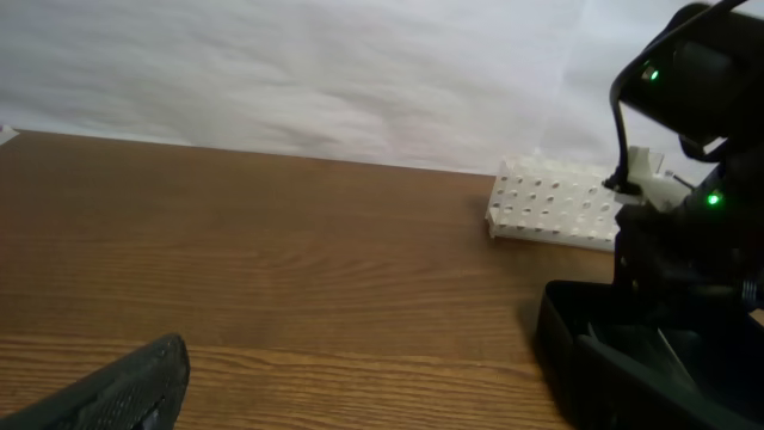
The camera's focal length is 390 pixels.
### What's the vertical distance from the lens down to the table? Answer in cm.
25.6 centimeters

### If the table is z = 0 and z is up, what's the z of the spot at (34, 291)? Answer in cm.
0.0 centimeters

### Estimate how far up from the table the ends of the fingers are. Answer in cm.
17.5 centimeters

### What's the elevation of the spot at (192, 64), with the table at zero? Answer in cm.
12.7 centimeters

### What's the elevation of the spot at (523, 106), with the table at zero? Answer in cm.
11.8 centimeters

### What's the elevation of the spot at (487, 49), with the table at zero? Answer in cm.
19.1 centimeters

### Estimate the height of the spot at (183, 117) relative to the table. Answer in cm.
4.4 centimeters

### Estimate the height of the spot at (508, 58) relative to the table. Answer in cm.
18.3 centimeters

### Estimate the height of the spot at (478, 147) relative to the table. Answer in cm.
4.5 centimeters

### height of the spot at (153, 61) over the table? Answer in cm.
12.6 centimeters

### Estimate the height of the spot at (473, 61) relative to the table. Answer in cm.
17.3 centimeters

